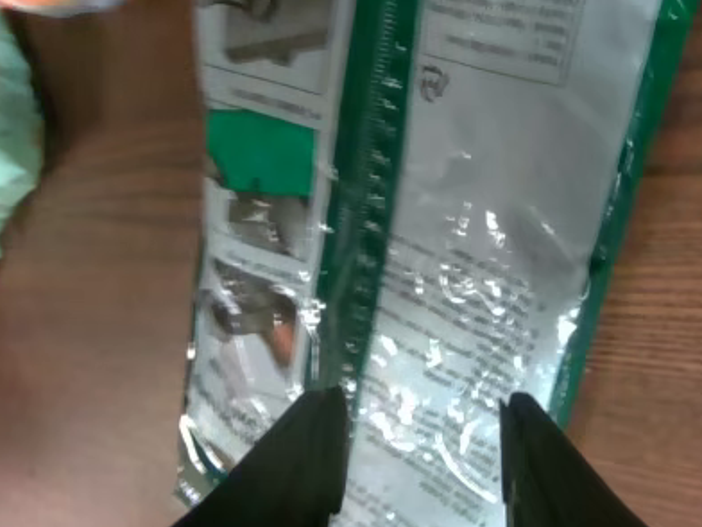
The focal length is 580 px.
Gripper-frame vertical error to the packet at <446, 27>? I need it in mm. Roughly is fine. 56 up
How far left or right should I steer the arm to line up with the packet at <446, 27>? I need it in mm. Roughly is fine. 8 to the right
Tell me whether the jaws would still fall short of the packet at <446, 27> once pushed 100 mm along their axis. no
